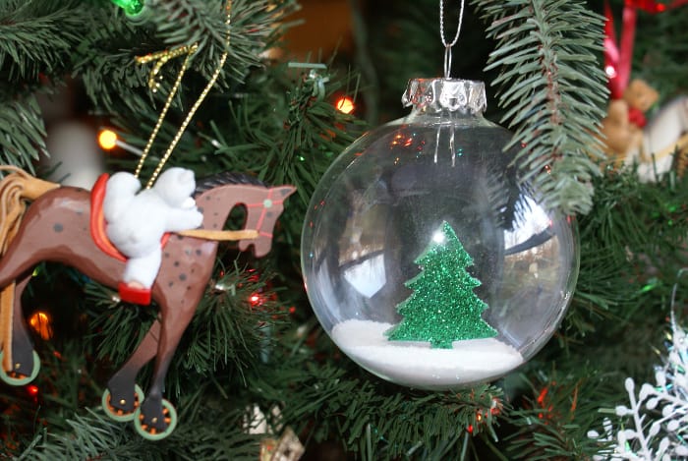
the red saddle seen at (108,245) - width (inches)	0.8
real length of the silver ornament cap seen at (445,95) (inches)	1.0
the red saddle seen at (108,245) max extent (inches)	1.4
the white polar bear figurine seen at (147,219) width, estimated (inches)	1.0
